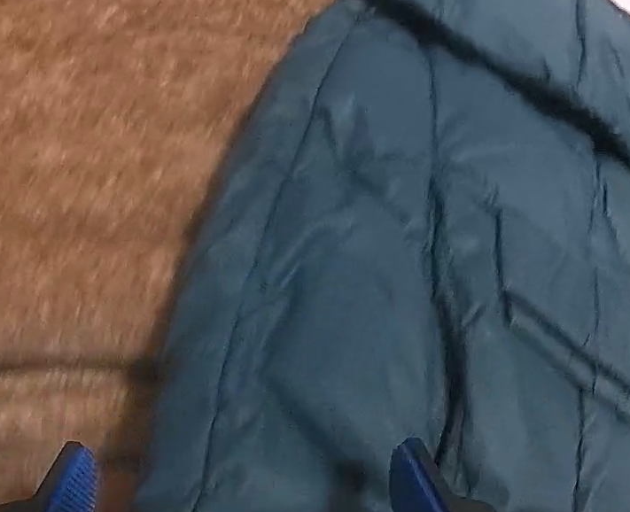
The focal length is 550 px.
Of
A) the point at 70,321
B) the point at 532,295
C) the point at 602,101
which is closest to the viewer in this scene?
the point at 70,321

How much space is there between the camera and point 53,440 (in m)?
0.157

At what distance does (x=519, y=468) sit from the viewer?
0.513ft

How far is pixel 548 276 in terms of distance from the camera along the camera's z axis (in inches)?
8.01

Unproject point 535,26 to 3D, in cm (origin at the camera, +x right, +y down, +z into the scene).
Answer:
(12.7, -13.0, 27.0)

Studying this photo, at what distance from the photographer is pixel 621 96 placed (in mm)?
281

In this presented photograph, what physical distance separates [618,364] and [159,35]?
252 mm

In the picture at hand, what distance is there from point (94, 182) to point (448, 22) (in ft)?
0.623

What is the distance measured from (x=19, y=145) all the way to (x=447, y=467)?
192 mm

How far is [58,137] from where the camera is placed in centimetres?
19.5

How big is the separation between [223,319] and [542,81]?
219mm

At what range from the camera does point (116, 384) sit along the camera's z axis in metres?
0.168

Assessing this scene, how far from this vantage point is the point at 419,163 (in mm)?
213

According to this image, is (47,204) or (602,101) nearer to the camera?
(47,204)

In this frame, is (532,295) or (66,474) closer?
(66,474)

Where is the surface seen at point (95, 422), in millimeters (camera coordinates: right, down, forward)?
(-71, 54, 161)

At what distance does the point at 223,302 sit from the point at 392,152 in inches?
3.80

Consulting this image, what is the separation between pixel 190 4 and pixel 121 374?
0.615 ft

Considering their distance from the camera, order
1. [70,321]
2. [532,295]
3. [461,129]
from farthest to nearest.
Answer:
[461,129]
[532,295]
[70,321]

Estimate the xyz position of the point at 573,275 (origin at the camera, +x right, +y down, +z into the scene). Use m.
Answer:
(0.111, 0.006, 0.214)

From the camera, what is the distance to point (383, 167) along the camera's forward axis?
0.672ft

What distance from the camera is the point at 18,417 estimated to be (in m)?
0.157
